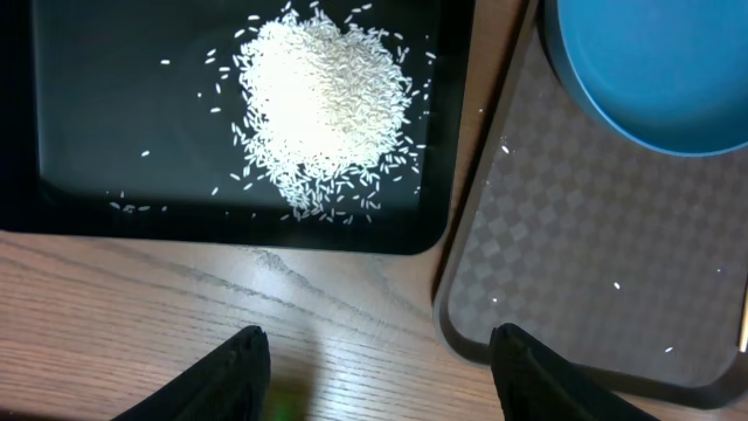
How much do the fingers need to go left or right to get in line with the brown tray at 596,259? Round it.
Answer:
The sideways correction needed to align the end effector with the brown tray at 596,259 is 17cm to the right.
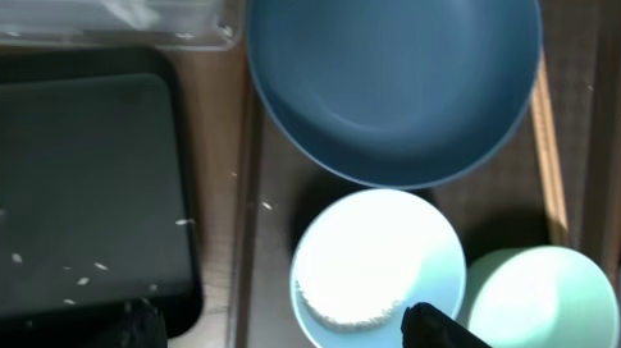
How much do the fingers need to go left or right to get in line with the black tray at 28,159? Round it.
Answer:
The sideways correction needed to align the end effector with the black tray at 28,159 is 17cm to the left.
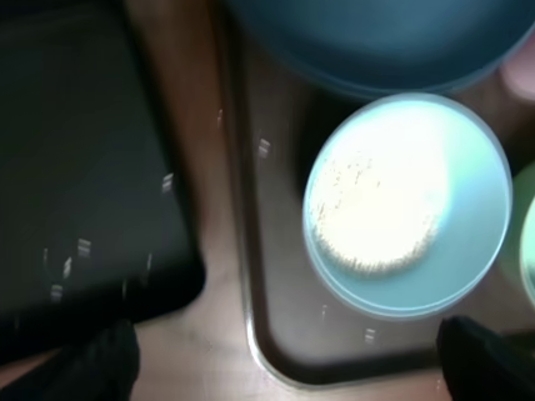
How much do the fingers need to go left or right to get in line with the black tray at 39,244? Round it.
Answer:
The sideways correction needed to align the end effector with the black tray at 39,244 is 15cm to the left.
